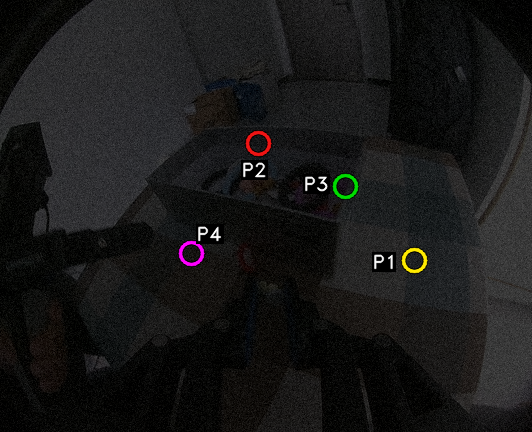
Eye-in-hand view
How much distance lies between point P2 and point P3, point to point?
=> 9.9 centimetres.
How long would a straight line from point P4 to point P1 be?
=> 19.5 centimetres.
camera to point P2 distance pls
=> 19.9 centimetres.
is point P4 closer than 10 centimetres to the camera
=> Nope.
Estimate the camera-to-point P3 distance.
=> 18.2 centimetres.
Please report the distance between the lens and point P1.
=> 13.2 centimetres.
